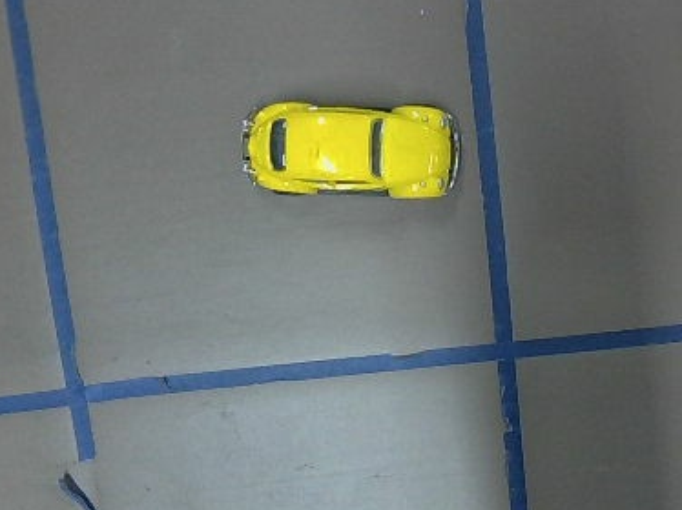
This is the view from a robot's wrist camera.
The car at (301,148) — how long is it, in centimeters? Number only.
11.3

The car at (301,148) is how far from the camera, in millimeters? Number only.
433

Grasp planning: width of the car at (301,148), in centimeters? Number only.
4.3

